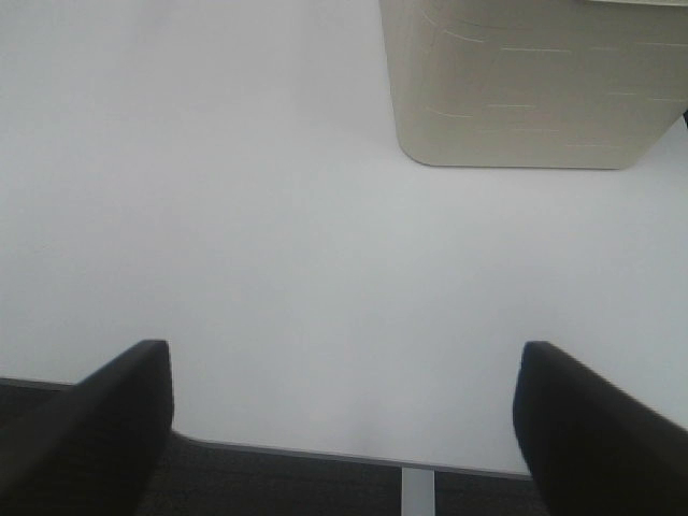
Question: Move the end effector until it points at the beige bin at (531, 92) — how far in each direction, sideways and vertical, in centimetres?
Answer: Right: 13.6 centimeters, then up: 3.3 centimeters.

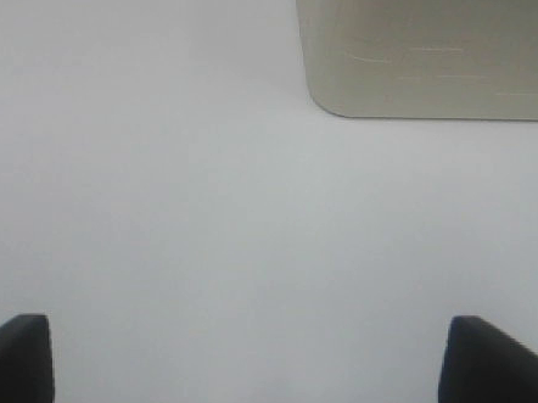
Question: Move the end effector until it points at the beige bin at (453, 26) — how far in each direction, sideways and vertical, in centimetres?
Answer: Right: 13.0 centimeters, then up: 3.9 centimeters.

